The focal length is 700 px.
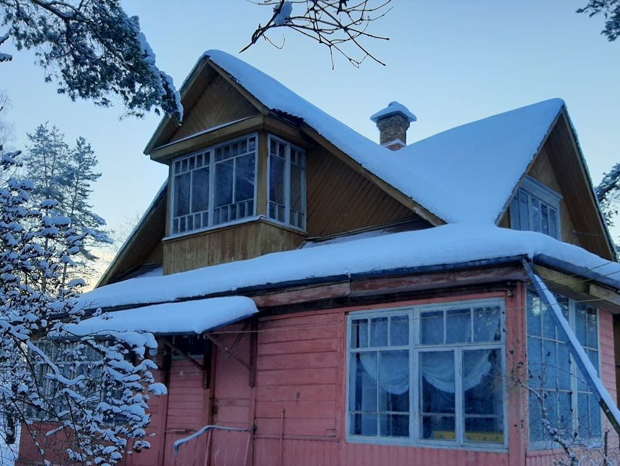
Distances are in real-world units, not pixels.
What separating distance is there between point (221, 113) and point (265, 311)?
4070 millimetres

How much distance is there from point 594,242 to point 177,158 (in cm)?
800

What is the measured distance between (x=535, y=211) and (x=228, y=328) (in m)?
5.45

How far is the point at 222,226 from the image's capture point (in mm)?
11501

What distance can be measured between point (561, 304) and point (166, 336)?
18.0ft

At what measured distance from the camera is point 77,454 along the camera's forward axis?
4.94 m

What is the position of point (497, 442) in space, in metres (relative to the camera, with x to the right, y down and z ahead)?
(2.00, 2.22, 7.34)

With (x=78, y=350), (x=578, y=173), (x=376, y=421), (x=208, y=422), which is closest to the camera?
(x=78, y=350)

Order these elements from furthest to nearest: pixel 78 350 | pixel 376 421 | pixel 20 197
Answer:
1. pixel 376 421
2. pixel 78 350
3. pixel 20 197

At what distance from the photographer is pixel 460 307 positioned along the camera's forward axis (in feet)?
26.2

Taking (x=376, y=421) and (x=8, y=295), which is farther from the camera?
(x=376, y=421)

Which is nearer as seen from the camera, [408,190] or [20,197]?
[20,197]

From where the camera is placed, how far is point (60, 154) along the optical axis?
33.6 meters

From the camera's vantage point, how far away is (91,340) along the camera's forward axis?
4934 millimetres

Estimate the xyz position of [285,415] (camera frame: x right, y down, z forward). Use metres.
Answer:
(-0.33, 2.42, 9.28)

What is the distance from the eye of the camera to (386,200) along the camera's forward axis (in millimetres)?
10389

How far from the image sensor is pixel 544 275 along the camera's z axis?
7.57 meters

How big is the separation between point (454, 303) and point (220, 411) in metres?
4.04

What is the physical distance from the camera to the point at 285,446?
919cm

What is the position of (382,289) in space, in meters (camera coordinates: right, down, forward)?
(0.86, 0.67, 8.24)

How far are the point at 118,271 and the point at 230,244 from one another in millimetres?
3958

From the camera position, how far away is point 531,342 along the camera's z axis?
7.74 metres

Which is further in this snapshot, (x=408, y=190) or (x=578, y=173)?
(x=578, y=173)
